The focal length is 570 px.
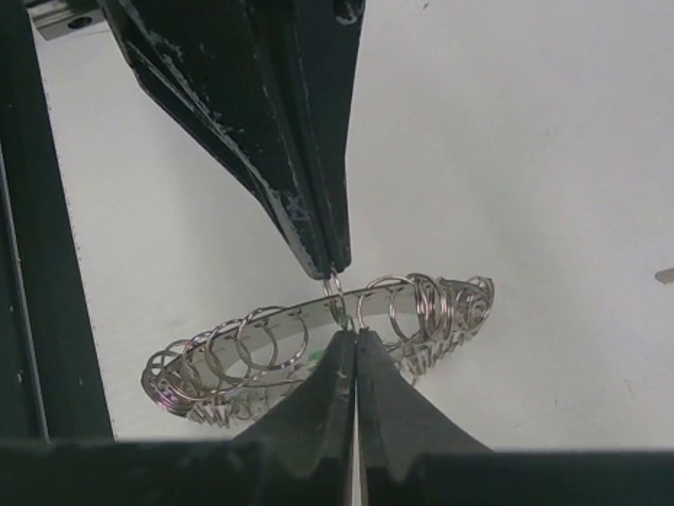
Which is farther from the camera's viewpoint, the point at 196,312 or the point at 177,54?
the point at 196,312

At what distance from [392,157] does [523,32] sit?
0.150 meters

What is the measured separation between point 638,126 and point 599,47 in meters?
0.072

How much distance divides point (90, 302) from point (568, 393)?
0.882ft

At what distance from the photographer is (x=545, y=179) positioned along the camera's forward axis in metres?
0.358

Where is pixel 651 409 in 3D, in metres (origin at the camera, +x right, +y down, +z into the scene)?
(0.172, 0.085, 0.296)

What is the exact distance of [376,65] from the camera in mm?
395

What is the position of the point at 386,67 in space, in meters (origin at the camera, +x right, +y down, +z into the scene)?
(0.034, -0.128, 0.395)

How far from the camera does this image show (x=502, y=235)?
13.40 inches

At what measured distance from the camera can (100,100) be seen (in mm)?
378

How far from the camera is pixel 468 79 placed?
392 millimetres

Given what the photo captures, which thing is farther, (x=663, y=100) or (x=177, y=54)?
(x=663, y=100)

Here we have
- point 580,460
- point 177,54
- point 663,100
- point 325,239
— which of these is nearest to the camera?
point 580,460

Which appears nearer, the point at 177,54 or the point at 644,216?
the point at 177,54

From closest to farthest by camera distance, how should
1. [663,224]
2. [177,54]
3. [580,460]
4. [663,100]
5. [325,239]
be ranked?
1. [580,460]
2. [177,54]
3. [325,239]
4. [663,224]
5. [663,100]

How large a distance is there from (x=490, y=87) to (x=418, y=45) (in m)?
0.060

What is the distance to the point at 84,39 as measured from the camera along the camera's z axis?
400 mm

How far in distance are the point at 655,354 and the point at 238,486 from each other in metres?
0.337

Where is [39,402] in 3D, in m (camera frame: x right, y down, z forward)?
(-0.154, 0.078, 0.296)

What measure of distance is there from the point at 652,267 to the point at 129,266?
310mm

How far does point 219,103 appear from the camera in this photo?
0.114 meters

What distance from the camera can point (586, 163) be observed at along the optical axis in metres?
0.364

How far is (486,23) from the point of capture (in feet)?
1.360
